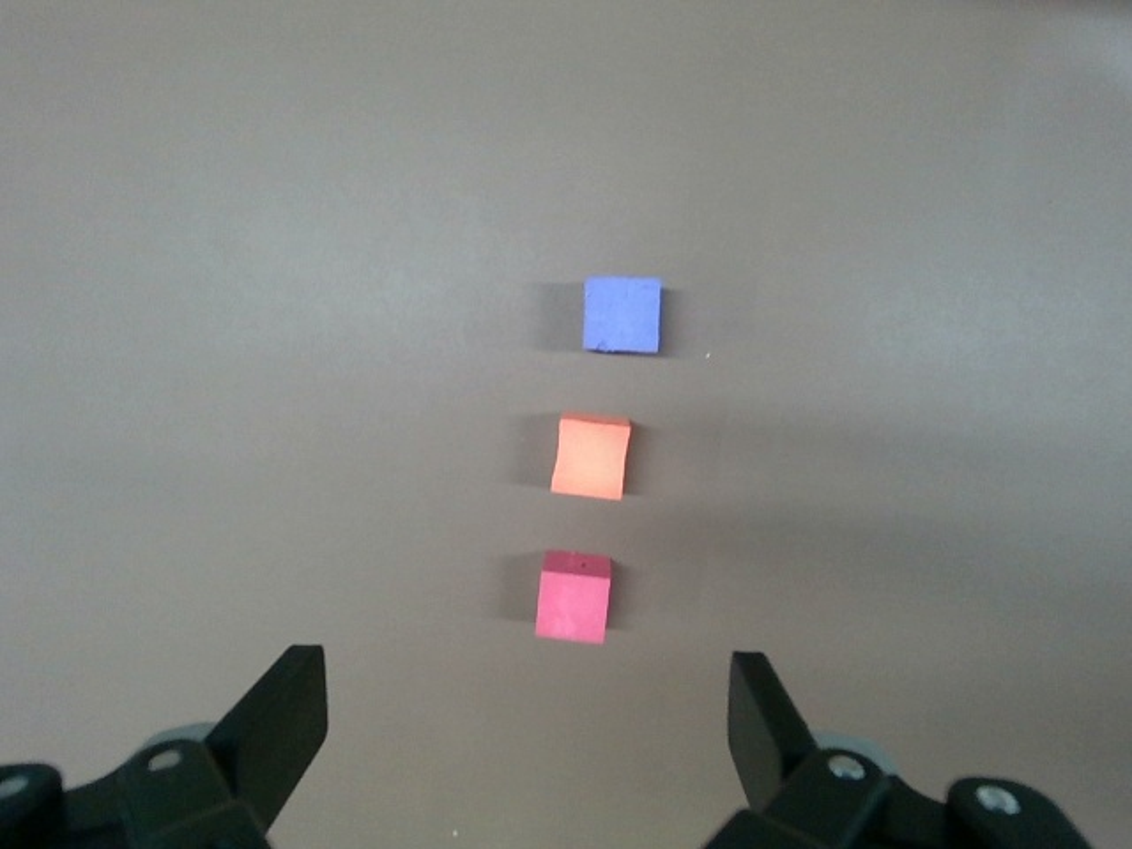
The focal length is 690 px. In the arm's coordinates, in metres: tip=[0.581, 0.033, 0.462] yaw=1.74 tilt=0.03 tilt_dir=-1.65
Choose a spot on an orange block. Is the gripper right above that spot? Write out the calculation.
Orange block: pixel (591, 441)
Spot straight below the gripper: (575, 467)
Error right in the image ≈ 0.014 m
Error up in the image ≈ 0.022 m
Image right, in the arm's axes = (cos(yaw), sin(yaw)) = (cos(1.74), sin(1.74)) = (-0.168, 0.986)
Image up, in the arm's axes = (-sin(yaw), cos(yaw)) = (-0.986, -0.168)
Move = error right * image right + error up * image up = 0.014 * (-0.168, 0.986) + 0.022 * (-0.986, -0.168) = (-0.024, 0.010) m
Goal = tip + move = (0.581, 0.033) + (-0.024, 0.010) = (0.557, 0.043) m
Distance to move = sqrt((-0.024)^2 + 0.010^2) = 0.026 m
Lined up (within 0.02 m)? 0.026 >= 0.02, so no
